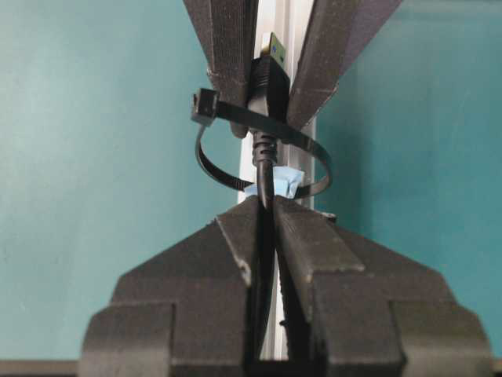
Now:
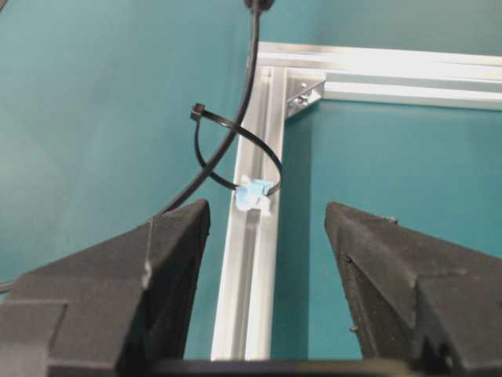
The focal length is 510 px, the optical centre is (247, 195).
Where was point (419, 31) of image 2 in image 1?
out of view
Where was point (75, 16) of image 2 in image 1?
out of view
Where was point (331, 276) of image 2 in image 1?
hidden
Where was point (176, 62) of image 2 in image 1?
out of view
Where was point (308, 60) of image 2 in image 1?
out of view
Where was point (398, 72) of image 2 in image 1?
out of view
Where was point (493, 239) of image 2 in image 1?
out of view
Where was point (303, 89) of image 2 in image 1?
out of view
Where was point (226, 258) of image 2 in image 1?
hidden
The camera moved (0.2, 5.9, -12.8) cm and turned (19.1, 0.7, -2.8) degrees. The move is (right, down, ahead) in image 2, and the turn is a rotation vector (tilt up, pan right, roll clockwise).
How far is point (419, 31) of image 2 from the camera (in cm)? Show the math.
Same point in image 1: out of view, so can't triangulate
Estimated depth ~ 47.1 cm
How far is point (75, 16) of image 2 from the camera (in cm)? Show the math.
Same point in image 1: out of view, so can't triangulate
Estimated depth ~ 50.4 cm
